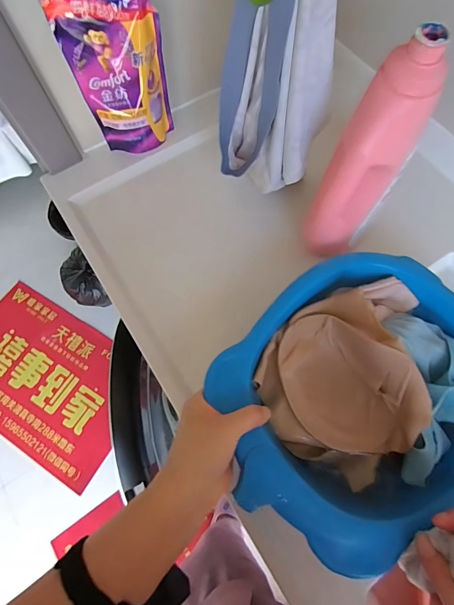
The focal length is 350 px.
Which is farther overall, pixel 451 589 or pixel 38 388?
pixel 38 388

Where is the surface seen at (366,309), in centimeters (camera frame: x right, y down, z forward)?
(14.9, 0.8, 36.5)

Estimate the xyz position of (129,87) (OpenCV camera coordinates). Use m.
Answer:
(-0.142, -0.315, 0.514)

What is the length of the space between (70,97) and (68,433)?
1.157 metres

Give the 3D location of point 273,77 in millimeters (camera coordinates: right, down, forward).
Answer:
(51, -244, 374)

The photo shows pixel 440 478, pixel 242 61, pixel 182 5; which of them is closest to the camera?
pixel 440 478

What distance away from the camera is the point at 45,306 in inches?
59.52

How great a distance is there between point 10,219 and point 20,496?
3.912 ft

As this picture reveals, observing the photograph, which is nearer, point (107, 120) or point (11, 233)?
point (107, 120)

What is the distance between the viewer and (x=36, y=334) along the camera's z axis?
1.453 m

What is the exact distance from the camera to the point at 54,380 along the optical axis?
1.383 metres

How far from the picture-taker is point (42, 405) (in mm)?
1345

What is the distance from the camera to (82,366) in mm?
1403

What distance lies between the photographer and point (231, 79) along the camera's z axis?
0.407 metres

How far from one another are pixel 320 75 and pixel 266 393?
0.356 metres

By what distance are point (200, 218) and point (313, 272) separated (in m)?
0.261

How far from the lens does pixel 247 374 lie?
36.1 centimetres

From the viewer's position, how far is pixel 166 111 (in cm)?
58.8

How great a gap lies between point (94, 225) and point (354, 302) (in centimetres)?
40.8

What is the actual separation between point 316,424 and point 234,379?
102 mm

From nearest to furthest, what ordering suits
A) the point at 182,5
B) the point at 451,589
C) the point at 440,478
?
the point at 451,589 < the point at 440,478 < the point at 182,5

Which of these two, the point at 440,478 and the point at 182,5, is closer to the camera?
the point at 440,478

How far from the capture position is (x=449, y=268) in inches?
21.16
